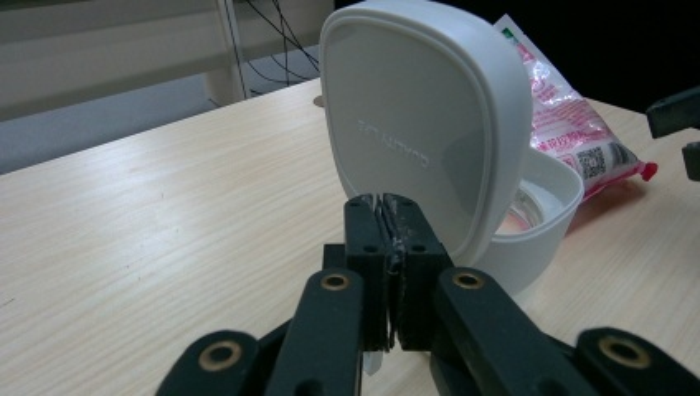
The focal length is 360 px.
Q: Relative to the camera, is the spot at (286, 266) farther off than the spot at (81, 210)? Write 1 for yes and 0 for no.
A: 0
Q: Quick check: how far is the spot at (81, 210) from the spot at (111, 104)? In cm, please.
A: 212.4
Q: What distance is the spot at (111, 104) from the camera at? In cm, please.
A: 202.8
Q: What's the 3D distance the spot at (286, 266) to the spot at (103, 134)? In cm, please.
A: 193.5
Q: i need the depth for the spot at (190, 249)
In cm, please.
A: 27.1
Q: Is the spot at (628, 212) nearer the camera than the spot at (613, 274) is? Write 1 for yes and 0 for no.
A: 0
